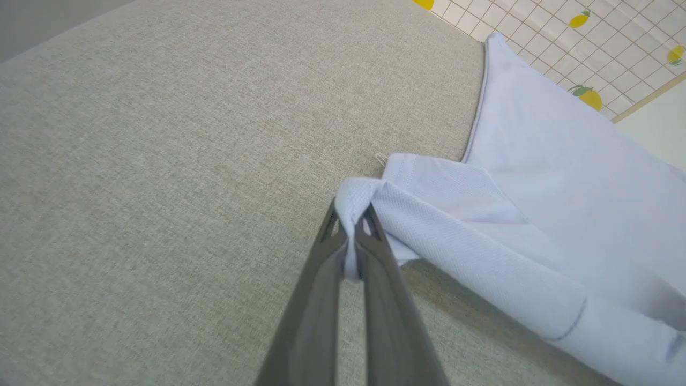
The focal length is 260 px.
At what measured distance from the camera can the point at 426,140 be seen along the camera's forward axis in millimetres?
204

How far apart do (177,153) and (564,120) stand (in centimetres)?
37.5

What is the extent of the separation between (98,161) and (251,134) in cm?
8.8

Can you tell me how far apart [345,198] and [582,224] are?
233 millimetres

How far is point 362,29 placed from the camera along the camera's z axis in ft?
0.860

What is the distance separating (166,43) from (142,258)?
0.550 ft

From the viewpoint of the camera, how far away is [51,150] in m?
0.144

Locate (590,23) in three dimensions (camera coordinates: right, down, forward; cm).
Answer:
(62.8, -40.1, 62.2)

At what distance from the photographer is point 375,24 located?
0.275 m

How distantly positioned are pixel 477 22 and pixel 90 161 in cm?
92.1

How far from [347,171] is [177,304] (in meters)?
0.118

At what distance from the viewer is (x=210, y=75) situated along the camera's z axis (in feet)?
0.618

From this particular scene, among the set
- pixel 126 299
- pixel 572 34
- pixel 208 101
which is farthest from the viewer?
pixel 572 34

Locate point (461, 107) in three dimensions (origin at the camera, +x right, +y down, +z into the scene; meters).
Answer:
(0.108, -0.069, 0.236)

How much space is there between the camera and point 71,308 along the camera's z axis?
4.45 inches

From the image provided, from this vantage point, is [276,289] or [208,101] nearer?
[276,289]

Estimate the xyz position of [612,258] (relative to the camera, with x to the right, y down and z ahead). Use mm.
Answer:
(216, 61, 198)

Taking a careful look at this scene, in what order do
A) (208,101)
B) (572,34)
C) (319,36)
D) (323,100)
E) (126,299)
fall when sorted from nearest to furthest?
(126,299) < (208,101) < (323,100) < (319,36) < (572,34)

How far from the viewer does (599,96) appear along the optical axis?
2.348 ft

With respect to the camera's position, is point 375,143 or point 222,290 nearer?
point 222,290

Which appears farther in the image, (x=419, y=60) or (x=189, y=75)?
(x=419, y=60)

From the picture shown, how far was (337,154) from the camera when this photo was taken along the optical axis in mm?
179

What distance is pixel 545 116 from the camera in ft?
0.911
